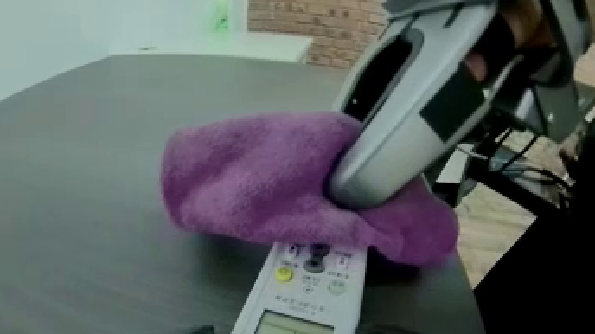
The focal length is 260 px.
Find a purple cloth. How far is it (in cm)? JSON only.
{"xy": [246, 179], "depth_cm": 11.9}
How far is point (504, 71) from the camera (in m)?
0.086
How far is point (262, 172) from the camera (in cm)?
11.8
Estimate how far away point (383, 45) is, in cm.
13.5
